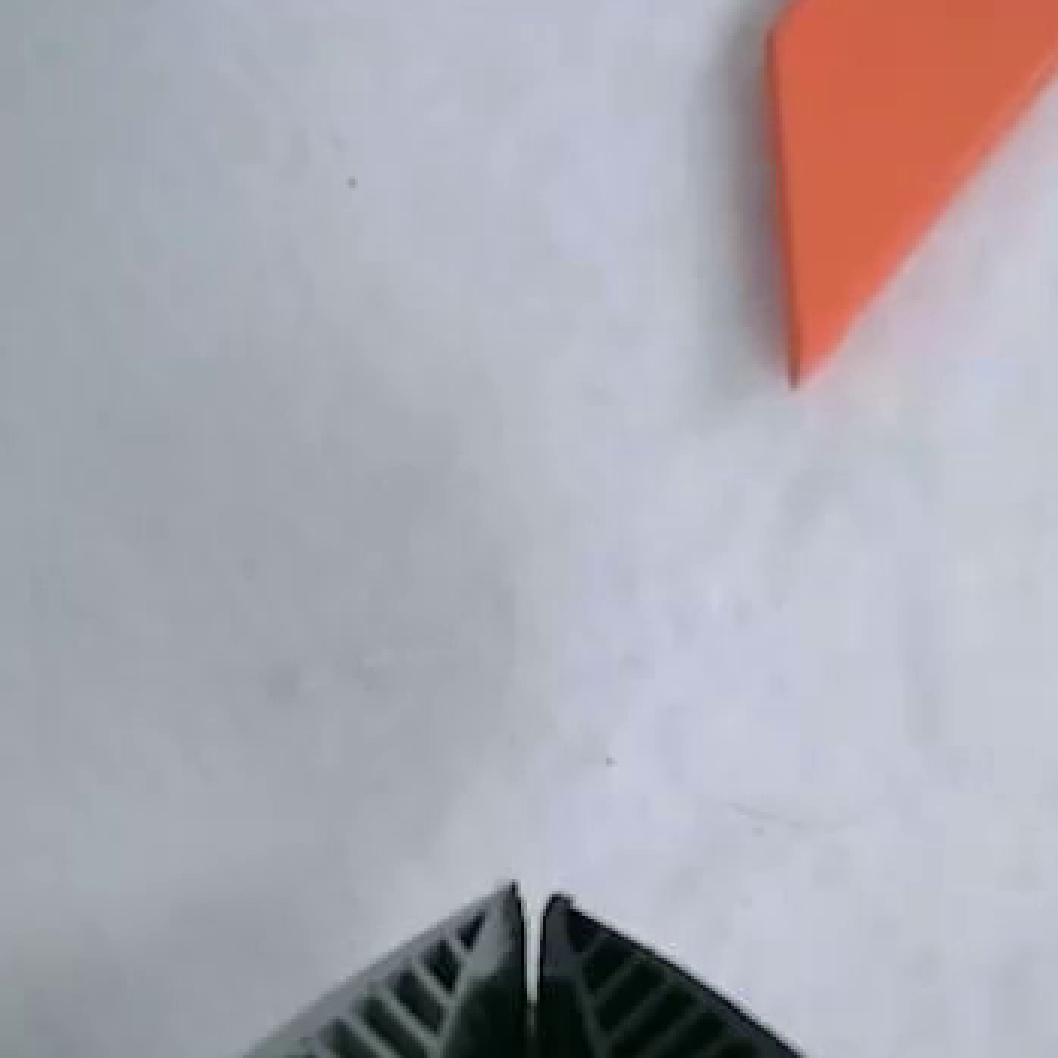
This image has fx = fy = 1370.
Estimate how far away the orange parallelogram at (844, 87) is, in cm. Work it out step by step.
Real size ≈ 2.5 cm
Opposite edges: (771, 28), (966, 186)
Apparent size = sqrt((966 - 771)^2 + (186 - 28)^2) = 251 px
Distance from the camera = focal length * real size / apparent size = 1370 * 2.5 / 251 = 13.6 cm
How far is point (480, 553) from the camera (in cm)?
15.1
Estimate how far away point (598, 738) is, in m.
0.151
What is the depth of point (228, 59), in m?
0.150
